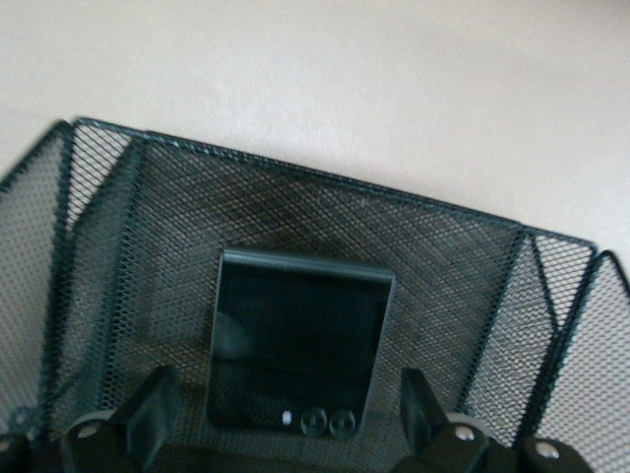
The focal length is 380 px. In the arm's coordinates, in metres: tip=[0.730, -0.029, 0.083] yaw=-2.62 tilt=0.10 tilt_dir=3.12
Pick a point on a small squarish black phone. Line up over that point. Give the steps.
Small squarish black phone: pixel (300, 335)
Going straight down, the gripper lands at: (291, 362)
Offset right in the picture ~ 0.004 m
Offset up in the picture ~ 0.014 m
Picture right, in the arm's axes = (cos(yaw), sin(yaw)) = (cos(-2.62), sin(-2.62)) = (-0.867, -0.498)
Picture up, in the arm's axes = (-sin(yaw), cos(yaw)) = (0.498, -0.867)
Move = offset right * picture right + offset up * picture up = 0.004 * (-0.867, -0.498) + 0.014 * (0.498, -0.867) = (0.004, -0.014) m
Goal = tip + move = (0.730, -0.029) + (0.004, -0.014) = (0.734, -0.043) m
Distance to move = sqrt(0.004**2 + (-0.014)**2) = 0.015 m
Lined up already (within 0.02 m)? 0.015 < 0.02, so yes
